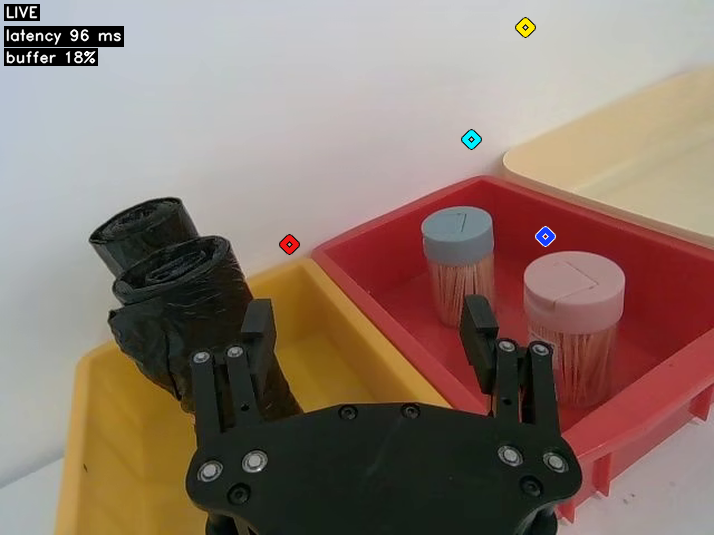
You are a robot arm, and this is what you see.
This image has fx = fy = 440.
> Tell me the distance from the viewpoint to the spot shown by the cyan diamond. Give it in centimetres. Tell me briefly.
Roughly 40.4 cm.
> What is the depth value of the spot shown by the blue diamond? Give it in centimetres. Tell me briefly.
Close to 35.5 cm.
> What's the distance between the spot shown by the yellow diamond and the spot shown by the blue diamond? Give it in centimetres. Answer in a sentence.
My estimate is 19.4 cm.
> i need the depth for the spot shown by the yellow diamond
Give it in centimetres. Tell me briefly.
Roughly 39.1 cm from the viewpoint.
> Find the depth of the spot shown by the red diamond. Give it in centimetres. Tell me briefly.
34.8 cm or so.
